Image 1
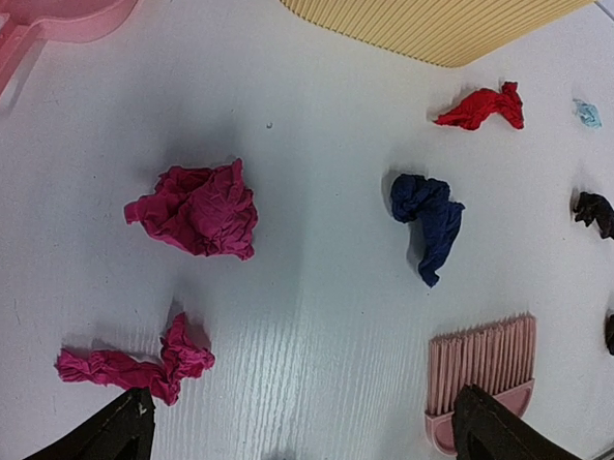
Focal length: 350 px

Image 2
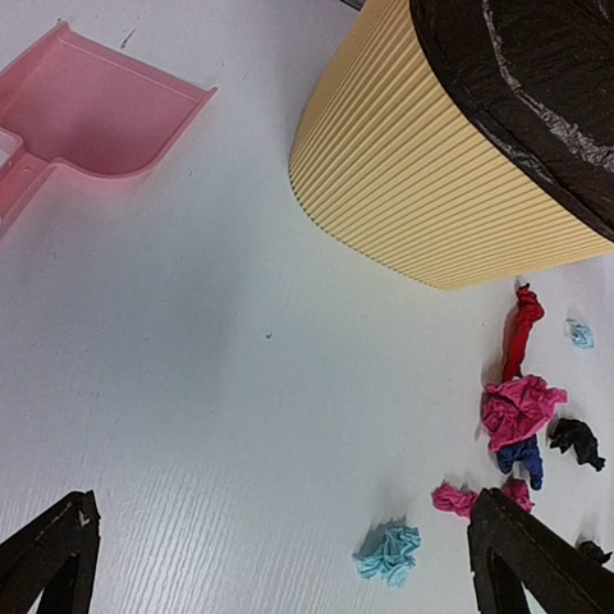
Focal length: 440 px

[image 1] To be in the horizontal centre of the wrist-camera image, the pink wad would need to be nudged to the right.
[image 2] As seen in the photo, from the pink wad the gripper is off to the left.
